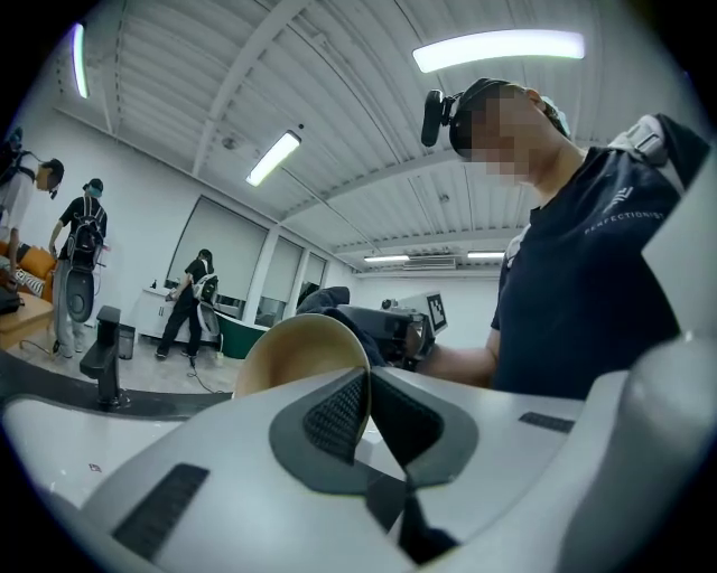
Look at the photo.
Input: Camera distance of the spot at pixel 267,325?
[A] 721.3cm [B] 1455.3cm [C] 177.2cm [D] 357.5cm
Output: D
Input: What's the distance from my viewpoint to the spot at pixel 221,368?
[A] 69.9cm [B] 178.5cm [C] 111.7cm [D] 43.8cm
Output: B
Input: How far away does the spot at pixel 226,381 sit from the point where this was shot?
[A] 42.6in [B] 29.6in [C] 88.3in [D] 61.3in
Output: D
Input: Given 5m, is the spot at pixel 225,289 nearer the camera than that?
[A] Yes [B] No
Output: A
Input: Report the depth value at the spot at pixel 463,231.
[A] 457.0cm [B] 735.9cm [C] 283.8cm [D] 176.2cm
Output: C
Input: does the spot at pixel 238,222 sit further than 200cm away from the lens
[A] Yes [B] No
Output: A
